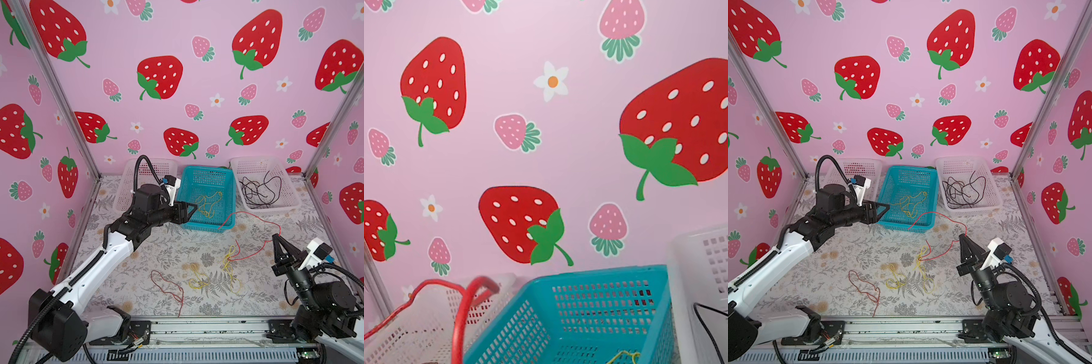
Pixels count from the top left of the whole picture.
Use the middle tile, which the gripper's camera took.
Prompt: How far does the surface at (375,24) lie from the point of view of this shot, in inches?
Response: ~29.4 in

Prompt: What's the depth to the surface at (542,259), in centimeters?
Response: ~77.7 cm

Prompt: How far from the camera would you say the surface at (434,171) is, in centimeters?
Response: ~80.1 cm

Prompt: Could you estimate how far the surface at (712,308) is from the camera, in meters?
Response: ~0.556 m

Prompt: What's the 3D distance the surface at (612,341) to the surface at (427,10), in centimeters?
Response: ~66.3 cm

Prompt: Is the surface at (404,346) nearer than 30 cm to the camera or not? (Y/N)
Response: N

